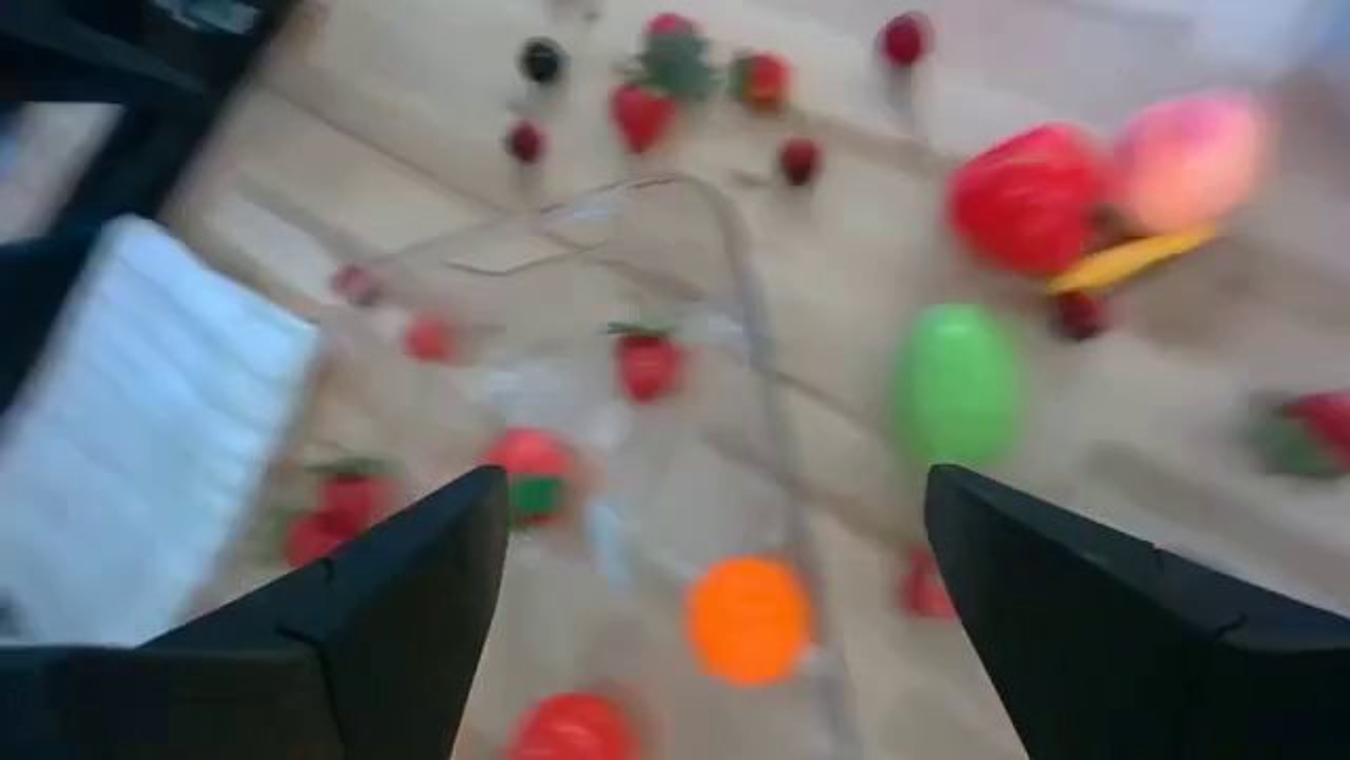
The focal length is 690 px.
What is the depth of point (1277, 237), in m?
0.29
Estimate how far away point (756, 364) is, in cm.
33.6
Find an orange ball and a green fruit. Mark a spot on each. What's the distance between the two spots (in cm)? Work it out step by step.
Orange ball: pixel (747, 600), depth ≈ 28.3 cm
Green fruit: pixel (958, 391), depth ≈ 26.7 cm
Offset in the image plane ≈ 11.8 cm
Depth offset = 28.3 − 26.7 = 1.6 cm
Total distance = √(offset in the image plane² + depth offset²) = √(11.8² + 1.6²) = 11.9 cm
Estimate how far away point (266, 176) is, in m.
0.46
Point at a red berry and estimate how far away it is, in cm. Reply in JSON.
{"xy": [798, 155], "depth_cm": 33.3}
